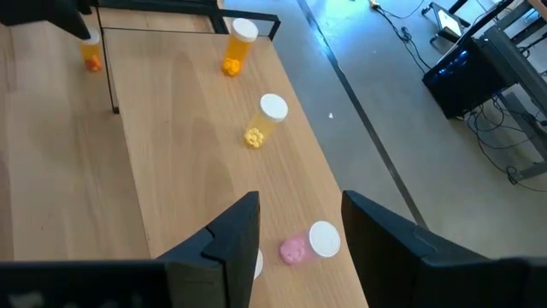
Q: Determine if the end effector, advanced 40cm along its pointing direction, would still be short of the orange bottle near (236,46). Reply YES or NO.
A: NO.
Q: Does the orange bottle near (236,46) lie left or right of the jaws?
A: Pretty sure it's left.
